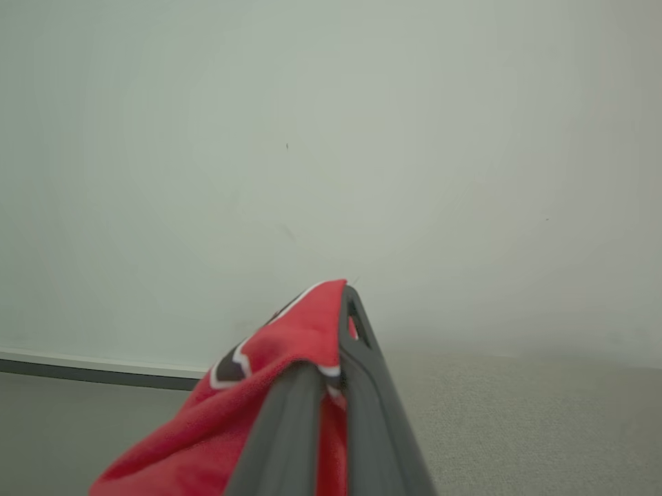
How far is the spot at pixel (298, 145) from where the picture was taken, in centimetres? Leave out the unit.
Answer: 61.4
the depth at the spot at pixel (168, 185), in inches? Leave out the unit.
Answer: 24.9
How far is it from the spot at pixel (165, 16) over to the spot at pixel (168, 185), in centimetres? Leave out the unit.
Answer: 26.6
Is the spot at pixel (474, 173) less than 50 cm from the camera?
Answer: No.
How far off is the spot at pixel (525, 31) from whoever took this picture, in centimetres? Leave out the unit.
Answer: 55.4
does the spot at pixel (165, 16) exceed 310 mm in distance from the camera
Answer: Yes.
